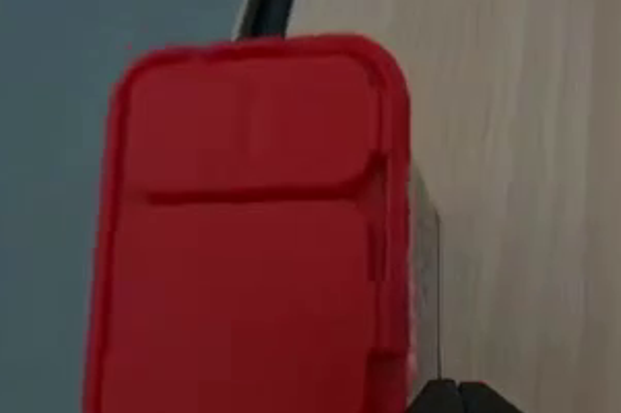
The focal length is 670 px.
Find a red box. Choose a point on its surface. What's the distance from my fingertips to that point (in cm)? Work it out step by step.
Where the fingertips would meet: pixel (463, 412), depth: about 11.0 cm
Red box: pixel (246, 370), depth: about 8.4 cm
Ahead = object depth - fingertip depth = 8.4 - 11.0 = -2.6 cm
Right of the fingertips: about -2.9 cm
Down from the fingertips: about -1.0 cm
Total distance = sqrt(ahead^2 + right^2 + down^2) = sqrt((-2.6)^2 + (-2.9)^2 + (-1.0)^2) = 4.0 cm
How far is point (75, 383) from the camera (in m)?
1.149
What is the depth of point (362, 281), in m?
0.083
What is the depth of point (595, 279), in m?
0.159
